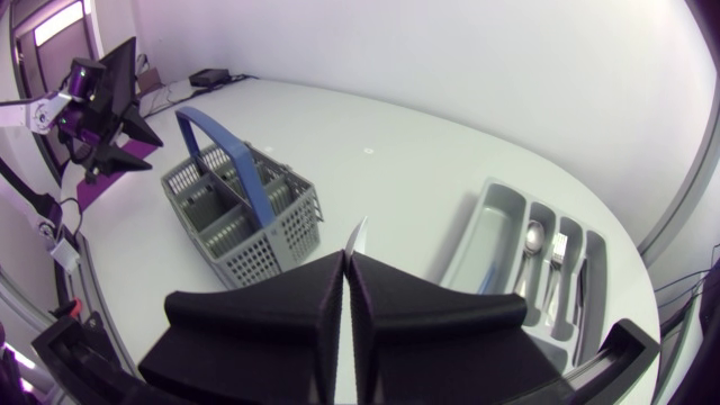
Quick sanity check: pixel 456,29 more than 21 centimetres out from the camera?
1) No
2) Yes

2)

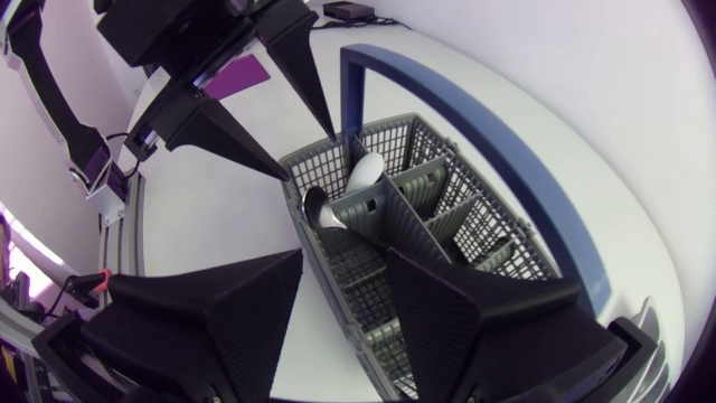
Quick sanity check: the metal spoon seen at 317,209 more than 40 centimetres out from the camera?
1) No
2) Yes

1)

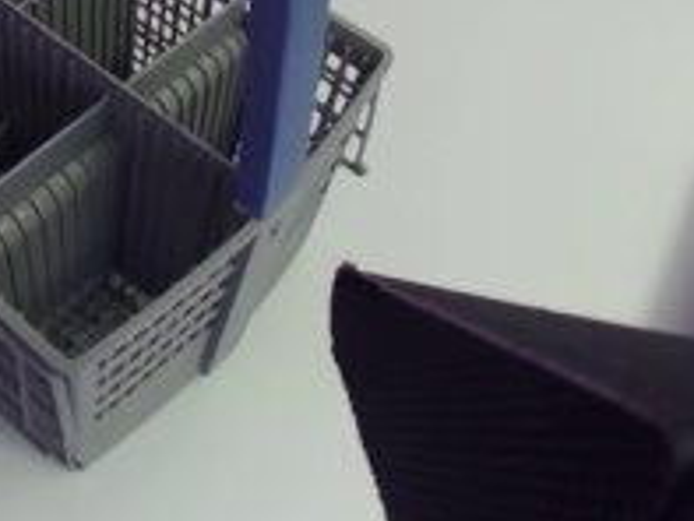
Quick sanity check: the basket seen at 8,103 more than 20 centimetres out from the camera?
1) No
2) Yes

2)

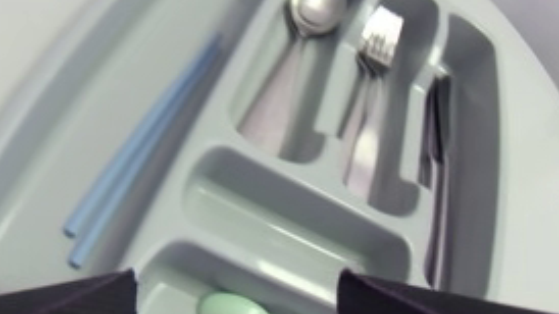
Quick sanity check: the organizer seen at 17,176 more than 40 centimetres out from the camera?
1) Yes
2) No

2)

